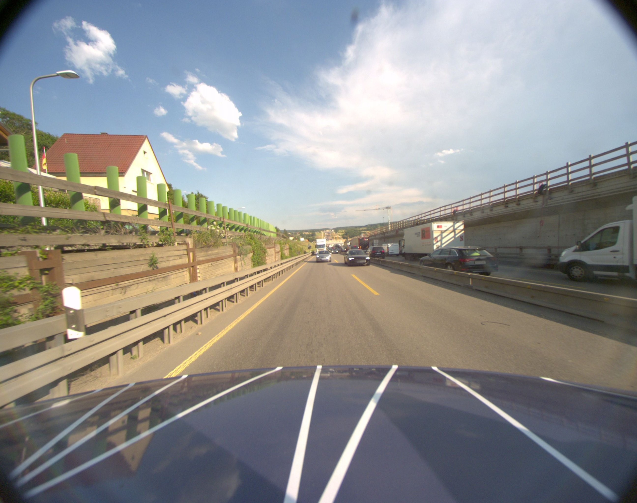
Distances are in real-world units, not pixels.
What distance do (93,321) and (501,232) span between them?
26.1 m

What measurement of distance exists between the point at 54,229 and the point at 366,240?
53.3m

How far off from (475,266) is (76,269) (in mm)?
11570

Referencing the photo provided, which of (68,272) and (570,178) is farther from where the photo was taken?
(570,178)

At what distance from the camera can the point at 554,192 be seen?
14.5 metres

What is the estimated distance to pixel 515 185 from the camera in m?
17.3

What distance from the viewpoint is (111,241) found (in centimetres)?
418

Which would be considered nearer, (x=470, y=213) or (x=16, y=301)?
(x=16, y=301)

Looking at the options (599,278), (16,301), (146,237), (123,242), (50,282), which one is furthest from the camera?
(599,278)

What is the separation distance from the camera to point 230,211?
10112mm

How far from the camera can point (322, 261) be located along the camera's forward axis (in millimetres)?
28567

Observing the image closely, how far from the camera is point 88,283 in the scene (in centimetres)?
343

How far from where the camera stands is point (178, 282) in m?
5.46

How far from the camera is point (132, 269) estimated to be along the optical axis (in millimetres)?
4228

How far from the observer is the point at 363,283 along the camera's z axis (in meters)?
10.5

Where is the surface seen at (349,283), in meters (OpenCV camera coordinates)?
(1.43, 1.40, 10.80)

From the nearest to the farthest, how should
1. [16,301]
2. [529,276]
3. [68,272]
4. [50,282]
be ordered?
[16,301] → [50,282] → [68,272] → [529,276]

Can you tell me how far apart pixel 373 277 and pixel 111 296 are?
10895 millimetres

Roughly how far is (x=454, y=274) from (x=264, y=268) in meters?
8.82

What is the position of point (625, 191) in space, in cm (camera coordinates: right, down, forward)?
(1521, -309, 1111)

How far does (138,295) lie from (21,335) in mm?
1759

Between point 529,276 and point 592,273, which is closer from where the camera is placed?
point 592,273

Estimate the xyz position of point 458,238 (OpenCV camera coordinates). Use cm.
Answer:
(1099, -124, 1766)
